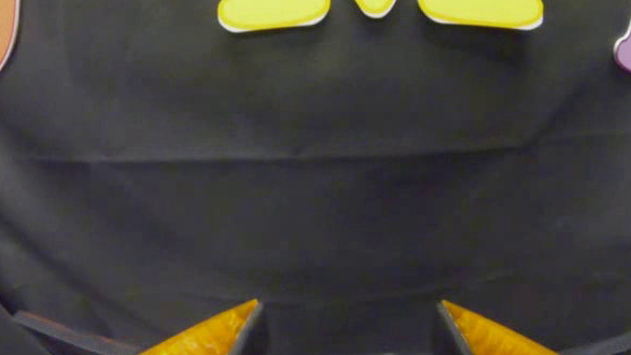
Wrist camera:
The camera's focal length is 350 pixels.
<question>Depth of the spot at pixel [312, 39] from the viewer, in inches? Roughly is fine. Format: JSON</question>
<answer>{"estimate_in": 13}</answer>
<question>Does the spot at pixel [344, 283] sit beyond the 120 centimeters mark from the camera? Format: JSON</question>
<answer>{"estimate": false}</answer>
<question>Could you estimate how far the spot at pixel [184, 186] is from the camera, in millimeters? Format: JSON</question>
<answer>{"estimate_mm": 430}</answer>
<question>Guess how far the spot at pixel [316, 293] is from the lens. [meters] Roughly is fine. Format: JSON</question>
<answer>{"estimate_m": 0.52}</answer>
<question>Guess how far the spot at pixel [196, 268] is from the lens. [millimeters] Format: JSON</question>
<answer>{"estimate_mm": 505}</answer>
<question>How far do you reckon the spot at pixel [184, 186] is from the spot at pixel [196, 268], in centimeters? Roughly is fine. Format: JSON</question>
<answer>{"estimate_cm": 17}</answer>
